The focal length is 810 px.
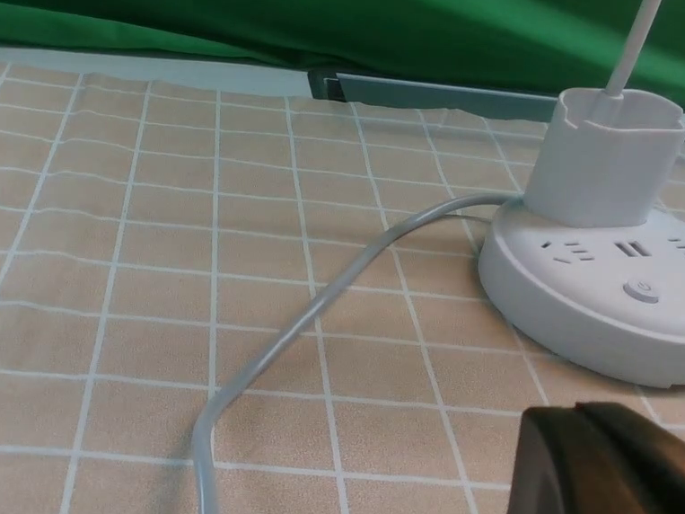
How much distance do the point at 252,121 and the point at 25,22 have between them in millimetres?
179

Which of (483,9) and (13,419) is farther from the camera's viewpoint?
(483,9)

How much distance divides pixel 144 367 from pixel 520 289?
0.595ft

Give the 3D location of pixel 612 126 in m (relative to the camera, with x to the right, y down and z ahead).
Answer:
(0.135, -0.066, 0.423)

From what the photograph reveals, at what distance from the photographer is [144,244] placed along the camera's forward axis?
0.392 metres

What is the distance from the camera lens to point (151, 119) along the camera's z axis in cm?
50.3

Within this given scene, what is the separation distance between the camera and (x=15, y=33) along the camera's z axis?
0.552 metres

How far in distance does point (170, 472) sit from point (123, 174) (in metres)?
0.209

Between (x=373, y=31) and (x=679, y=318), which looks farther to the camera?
(x=373, y=31)

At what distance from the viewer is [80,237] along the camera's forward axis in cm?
38.5

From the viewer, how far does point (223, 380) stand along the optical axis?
0.326m

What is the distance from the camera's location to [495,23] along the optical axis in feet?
1.987

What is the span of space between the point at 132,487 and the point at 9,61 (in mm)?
365

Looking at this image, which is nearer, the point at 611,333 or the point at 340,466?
the point at 340,466

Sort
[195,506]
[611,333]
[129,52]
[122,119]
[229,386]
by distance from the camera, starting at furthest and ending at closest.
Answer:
[129,52] > [122,119] > [611,333] > [229,386] > [195,506]

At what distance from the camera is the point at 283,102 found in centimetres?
55.9

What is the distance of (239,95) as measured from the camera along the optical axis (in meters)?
0.554

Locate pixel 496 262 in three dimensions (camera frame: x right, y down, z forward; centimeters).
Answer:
(7.6, 0.3, 41.2)

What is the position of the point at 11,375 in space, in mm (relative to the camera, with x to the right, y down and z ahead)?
(-128, 46, 304)

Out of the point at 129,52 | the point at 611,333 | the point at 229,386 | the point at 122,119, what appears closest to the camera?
the point at 229,386

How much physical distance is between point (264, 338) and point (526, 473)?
0.246 m

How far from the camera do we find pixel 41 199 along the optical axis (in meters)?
0.406

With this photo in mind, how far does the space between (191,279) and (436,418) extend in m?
0.129
